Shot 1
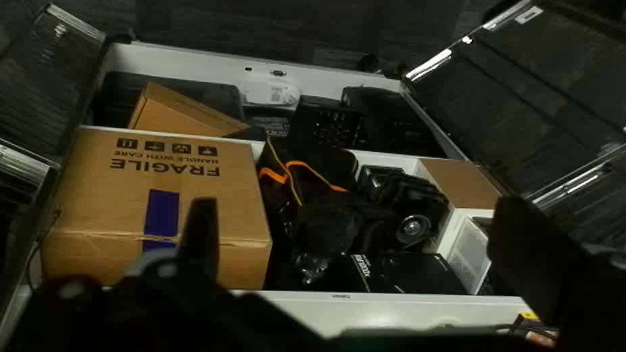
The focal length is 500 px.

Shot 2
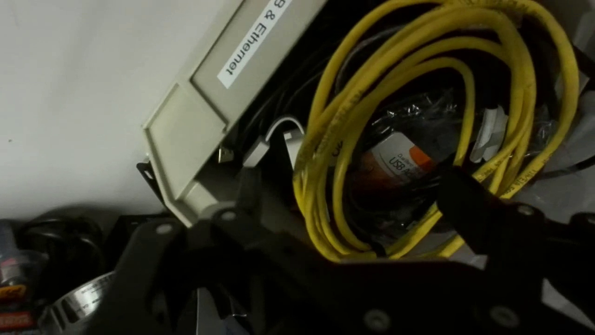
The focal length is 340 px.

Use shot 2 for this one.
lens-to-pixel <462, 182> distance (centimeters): 14.5
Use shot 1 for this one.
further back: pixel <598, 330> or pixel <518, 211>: pixel <518, 211>
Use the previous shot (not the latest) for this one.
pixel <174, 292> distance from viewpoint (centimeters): 10.2
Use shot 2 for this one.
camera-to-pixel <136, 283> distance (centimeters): 8.3
